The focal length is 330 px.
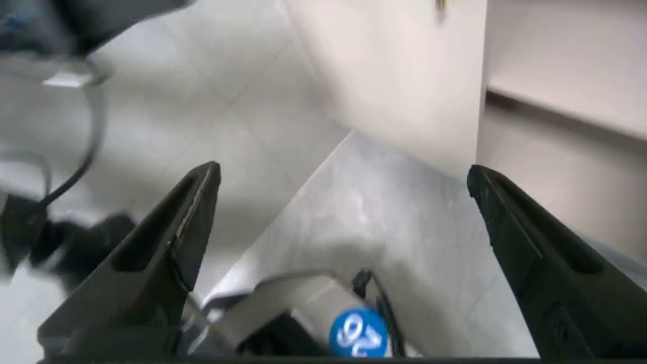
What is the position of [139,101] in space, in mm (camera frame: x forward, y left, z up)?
(591, 327, 142)

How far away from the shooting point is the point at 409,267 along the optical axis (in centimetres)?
79.2

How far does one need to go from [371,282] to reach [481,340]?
245mm

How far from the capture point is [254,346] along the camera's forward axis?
2.190 feet

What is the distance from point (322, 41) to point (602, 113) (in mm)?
413

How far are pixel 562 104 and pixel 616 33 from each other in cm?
12.5

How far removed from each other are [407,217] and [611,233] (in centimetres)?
39.9

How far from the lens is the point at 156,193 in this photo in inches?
27.71

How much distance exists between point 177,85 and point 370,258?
22.93 inches

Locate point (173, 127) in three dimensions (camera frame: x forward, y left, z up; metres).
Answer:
(0.656, 0.295, 0.106)

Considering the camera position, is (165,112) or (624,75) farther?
(165,112)

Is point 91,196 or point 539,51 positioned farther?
point 91,196

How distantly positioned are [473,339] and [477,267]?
0.150m

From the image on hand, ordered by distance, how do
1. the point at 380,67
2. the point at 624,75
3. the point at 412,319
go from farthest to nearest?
the point at 412,319 > the point at 380,67 > the point at 624,75

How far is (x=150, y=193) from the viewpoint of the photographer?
0.695 meters

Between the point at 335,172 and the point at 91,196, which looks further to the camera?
the point at 335,172

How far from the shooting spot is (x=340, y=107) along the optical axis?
0.756 m

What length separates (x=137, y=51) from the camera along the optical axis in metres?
0.546

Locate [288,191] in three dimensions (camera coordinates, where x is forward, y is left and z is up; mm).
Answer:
(974, 99, -30)

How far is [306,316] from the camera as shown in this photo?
673 mm

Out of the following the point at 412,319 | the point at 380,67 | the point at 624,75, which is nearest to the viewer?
the point at 624,75

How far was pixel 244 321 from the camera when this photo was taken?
69.6 cm

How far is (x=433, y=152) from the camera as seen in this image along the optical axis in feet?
2.074
